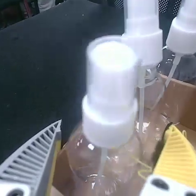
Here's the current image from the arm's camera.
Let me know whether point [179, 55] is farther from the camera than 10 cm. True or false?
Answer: True
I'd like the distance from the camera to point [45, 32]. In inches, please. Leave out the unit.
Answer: 15.9
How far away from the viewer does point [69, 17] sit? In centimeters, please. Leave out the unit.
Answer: 45.7
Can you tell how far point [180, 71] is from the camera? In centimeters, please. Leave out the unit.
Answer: 15.3
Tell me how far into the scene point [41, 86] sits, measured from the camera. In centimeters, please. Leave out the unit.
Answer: 27.7
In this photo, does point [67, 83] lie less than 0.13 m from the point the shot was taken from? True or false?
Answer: False
